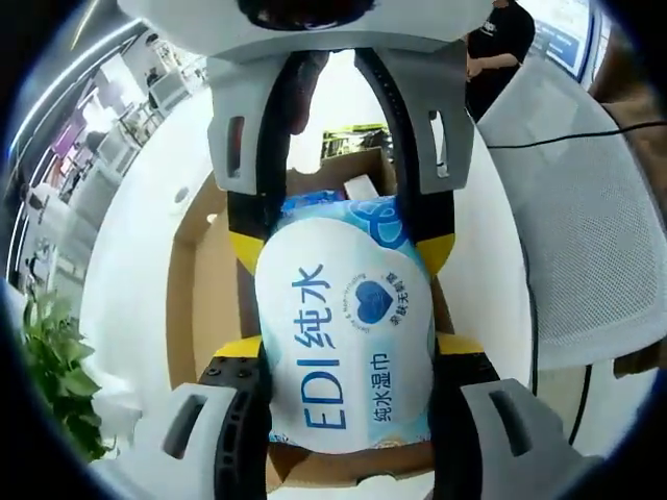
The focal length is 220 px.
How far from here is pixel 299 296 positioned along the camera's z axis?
8.8 centimetres

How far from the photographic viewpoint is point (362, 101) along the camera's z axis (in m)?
0.398

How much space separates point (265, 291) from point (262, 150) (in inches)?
2.35

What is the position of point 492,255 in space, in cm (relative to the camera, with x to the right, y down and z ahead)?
(18.5, 1.7, 22.9)

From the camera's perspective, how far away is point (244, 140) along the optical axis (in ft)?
0.238

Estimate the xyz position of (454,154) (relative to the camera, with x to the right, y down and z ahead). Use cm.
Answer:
(4.2, -3.3, 7.1)

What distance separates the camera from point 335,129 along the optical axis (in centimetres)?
36.4

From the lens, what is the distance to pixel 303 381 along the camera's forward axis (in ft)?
0.250

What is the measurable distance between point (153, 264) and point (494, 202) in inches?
23.13

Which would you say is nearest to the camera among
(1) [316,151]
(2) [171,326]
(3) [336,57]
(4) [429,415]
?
(4) [429,415]

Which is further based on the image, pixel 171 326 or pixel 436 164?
pixel 171 326

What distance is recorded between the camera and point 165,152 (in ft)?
1.618

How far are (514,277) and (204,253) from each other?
0.399m

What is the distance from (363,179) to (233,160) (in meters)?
0.160

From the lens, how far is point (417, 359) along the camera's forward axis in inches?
3.01

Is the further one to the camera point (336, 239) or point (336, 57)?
point (336, 57)

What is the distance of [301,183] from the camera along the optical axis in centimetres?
22.4

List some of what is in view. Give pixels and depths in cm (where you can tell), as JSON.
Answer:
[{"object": "grey mesh chair", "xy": [584, 229]}, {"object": "white round table", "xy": [136, 229]}, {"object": "open brown shoe box", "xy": [196, 302], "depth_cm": 24.1}]
